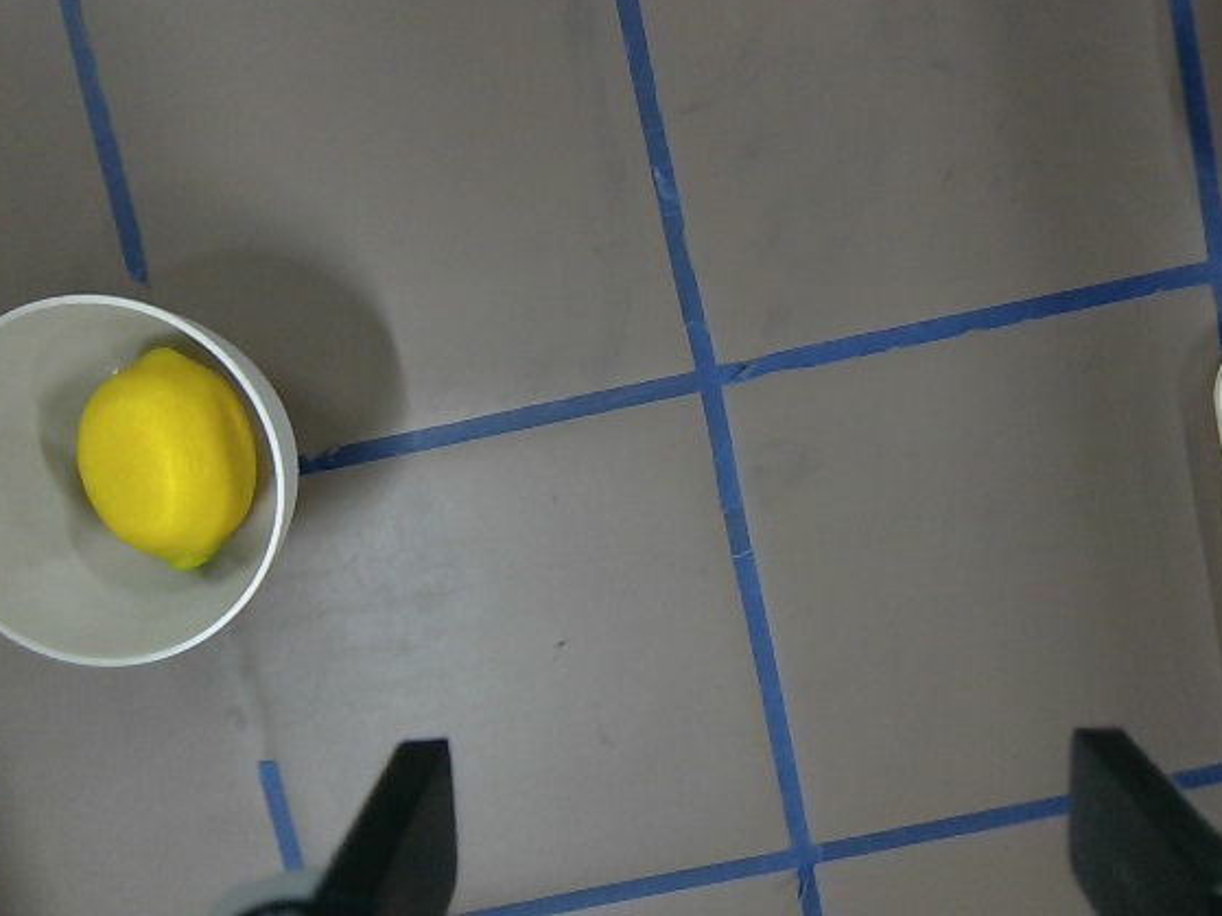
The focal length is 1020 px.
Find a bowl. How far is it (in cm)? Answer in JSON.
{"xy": [40, 608], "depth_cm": 42.9}
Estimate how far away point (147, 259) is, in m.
0.466
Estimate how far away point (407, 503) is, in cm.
47.9
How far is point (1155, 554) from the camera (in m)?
0.479
